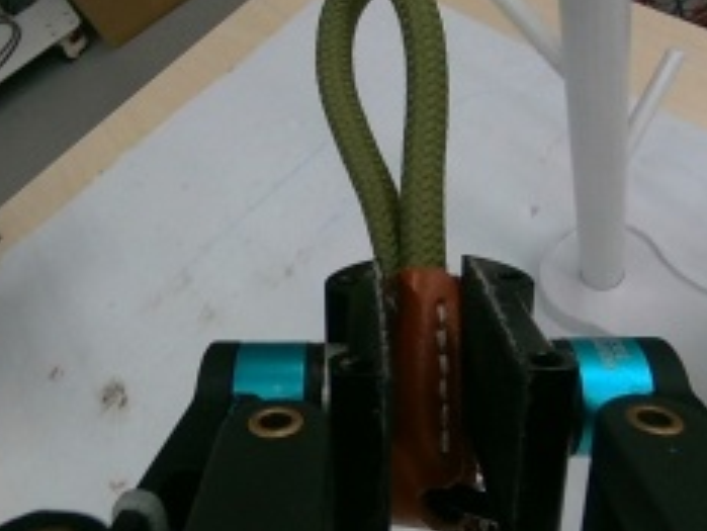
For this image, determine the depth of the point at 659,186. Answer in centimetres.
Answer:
34.2 centimetres
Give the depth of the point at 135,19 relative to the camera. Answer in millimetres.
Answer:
1789 millimetres
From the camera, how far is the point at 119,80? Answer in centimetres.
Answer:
173.5 centimetres
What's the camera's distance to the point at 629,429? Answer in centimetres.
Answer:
6.7 centimetres
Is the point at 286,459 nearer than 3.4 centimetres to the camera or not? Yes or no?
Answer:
no
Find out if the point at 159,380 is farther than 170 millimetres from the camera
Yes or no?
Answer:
yes
